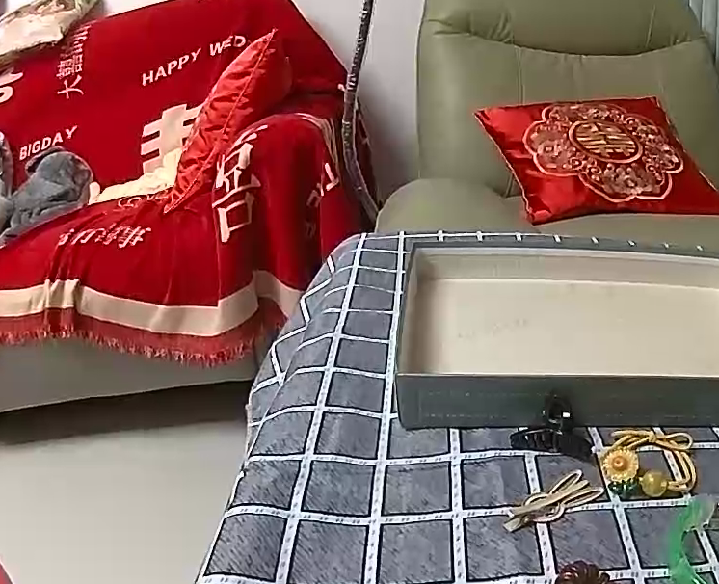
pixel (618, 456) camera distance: 10.6in
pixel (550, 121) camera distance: 44.5in
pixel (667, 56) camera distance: 50.6in
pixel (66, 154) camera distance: 57.4in
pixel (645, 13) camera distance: 50.4in
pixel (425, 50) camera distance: 53.5in
